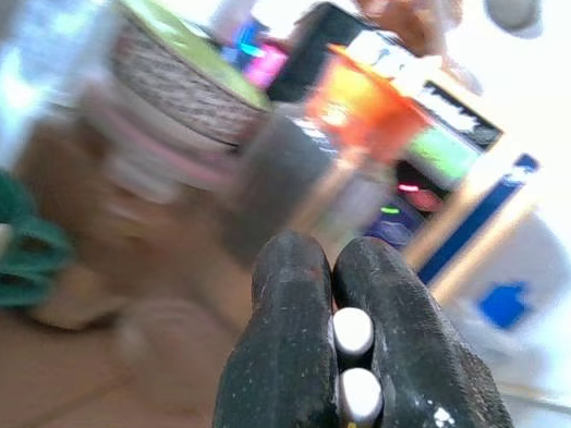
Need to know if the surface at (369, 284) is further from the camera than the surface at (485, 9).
No.
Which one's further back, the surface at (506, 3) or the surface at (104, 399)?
The surface at (506, 3).
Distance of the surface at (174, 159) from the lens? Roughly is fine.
About 26 cm.
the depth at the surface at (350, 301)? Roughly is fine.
About 8 cm.
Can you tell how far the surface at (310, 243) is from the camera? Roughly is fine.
About 9 cm.
